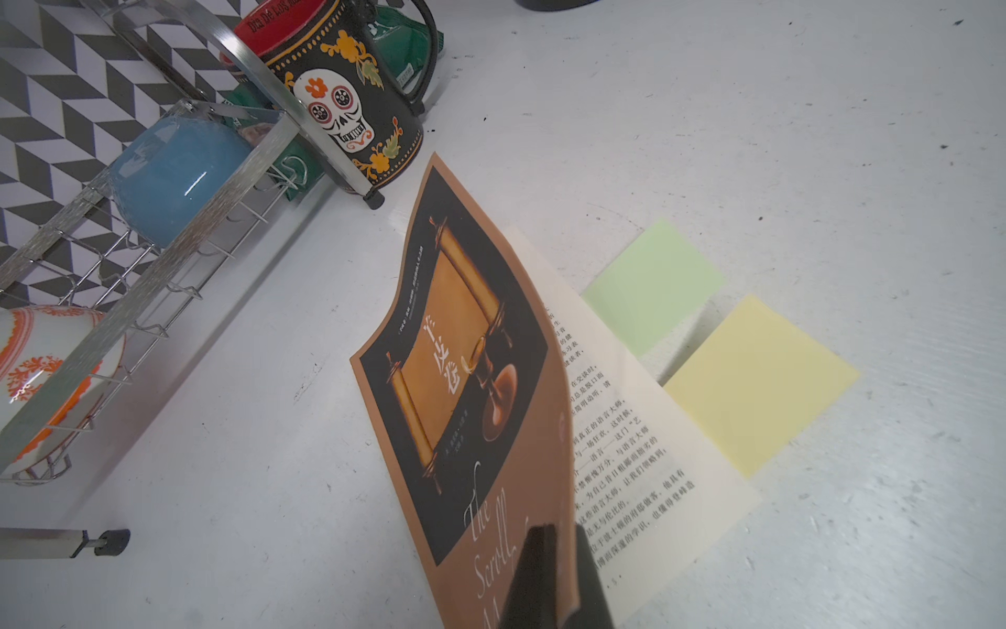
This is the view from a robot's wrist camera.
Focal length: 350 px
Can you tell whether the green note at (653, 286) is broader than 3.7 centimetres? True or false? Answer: true
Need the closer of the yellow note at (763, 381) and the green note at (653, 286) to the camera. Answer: the yellow note
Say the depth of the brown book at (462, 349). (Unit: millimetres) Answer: ~192 millimetres
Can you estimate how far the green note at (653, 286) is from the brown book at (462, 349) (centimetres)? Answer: ~11.3 centimetres
